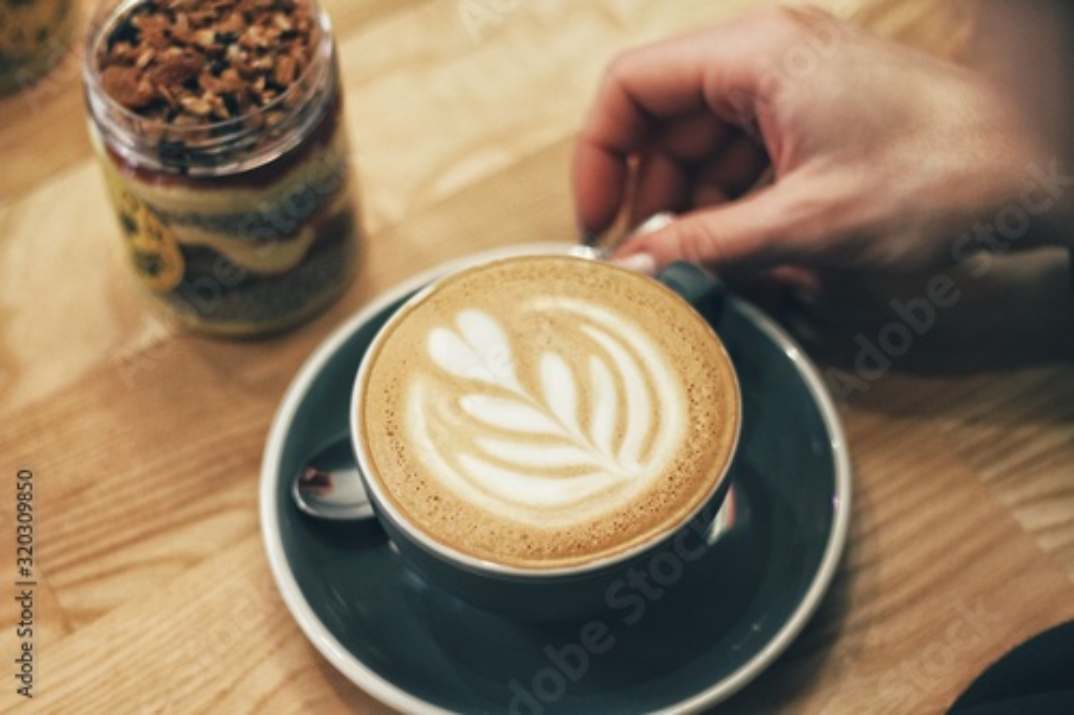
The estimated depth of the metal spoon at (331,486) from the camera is 496mm.
